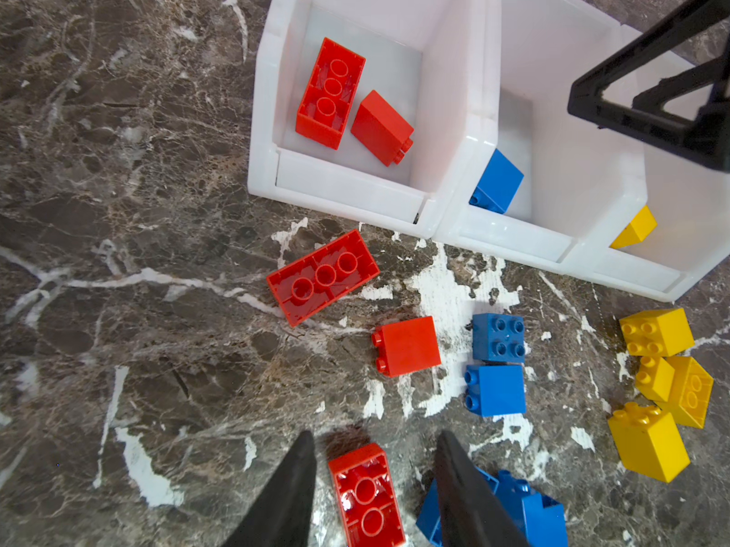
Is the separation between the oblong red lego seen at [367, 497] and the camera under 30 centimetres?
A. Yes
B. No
A
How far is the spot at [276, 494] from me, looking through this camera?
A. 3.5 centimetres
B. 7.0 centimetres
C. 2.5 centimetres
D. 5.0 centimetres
B
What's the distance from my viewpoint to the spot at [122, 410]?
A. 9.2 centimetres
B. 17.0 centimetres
B
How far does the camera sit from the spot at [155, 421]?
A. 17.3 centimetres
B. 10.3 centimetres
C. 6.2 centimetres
A
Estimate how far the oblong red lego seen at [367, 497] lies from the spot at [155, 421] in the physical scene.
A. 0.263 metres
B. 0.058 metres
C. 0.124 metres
C
